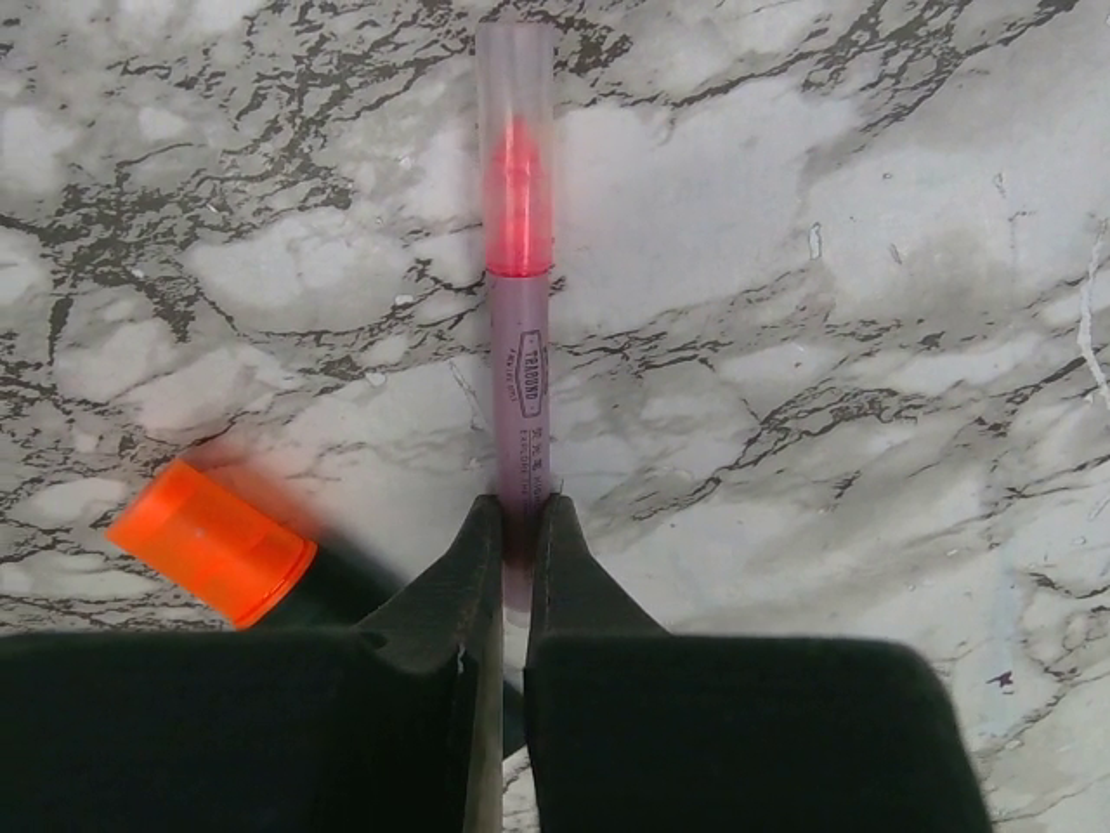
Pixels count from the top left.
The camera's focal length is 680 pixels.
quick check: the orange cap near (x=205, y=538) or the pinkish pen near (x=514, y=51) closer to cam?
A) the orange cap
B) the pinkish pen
B
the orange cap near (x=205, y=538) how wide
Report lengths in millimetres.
22 millimeters
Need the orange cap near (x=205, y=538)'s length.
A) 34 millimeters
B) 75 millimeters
A
